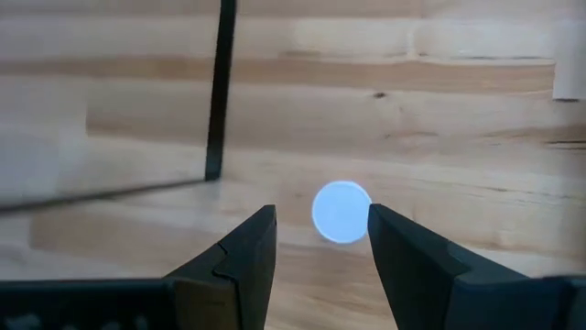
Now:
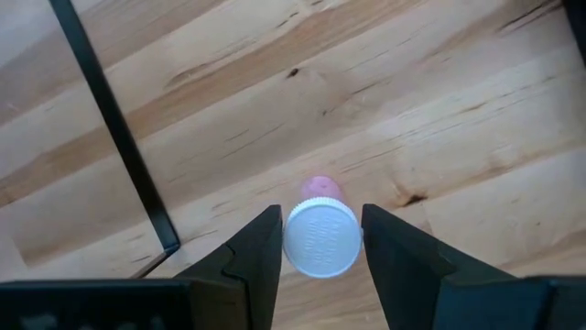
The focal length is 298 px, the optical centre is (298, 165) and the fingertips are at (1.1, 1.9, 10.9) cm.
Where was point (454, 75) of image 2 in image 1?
[496, 159]
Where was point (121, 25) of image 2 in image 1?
out of view
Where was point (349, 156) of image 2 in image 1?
[388, 177]
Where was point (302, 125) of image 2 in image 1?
[365, 137]
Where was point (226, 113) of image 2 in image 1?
[313, 98]
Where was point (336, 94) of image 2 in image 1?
[402, 128]
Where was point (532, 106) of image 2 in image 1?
[544, 211]
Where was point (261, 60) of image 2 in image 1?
[360, 73]
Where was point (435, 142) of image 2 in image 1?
[458, 200]
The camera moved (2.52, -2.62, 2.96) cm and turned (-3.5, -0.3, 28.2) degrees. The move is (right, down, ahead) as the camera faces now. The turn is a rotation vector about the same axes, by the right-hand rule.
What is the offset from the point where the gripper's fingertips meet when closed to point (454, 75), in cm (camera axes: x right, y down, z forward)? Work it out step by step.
Same point in image 1: (496, 159)
Lens distortion: small
Without the rotation = (496, 159) rotated by (3.5, 0.3, -28.2) degrees = (470, 46)
Disparity in y = 46 − 75 = -29 px
Pixels from centre = 46 − 165 = -119 px
Depth = (focal length × move down − pixels from centre × move ahead) ÷ disparity = (298 × (-2.62) − (-119) × 2.96) ÷ (-29) = (-780.76 − (-352.24)) ÷ (-29) = -428.52 ÷ (-29) = 14.8 cm
Right of the camera = (x − centre x) × depth ÷ focal length = (454 − 298) × 14.8 ÷ 298 = 7.7 cm
Down from the camera = (y − centre y) × depth ÷ focal length = (75 − 165) × 14.8 ÷ 298 = -4.5 cm
From the fingertips = (right, down, depth) − fingertips = (7.7, -4.5, 14.8) − (1.1, 1.9, 10.9) = (6.6, -6.4, 3.9) cm
Would closing now pinch that exact spot? no
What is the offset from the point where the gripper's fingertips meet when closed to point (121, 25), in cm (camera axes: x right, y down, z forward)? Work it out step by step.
Same point in image 1: out of view, so can't triangulate
Depth ≈ 16.8 cm
Right of the camera ≈ -10.2 cm
Down from the camera ≈ -8.0 cm
From the fingertips = (right, down, depth) − fingertips = (-10.2, -8.0, 16.8) − (1.1, 1.9, 10.9) = (-11.3, -9.9, 5.9) cm
Would closing now pinch that exact spot? no
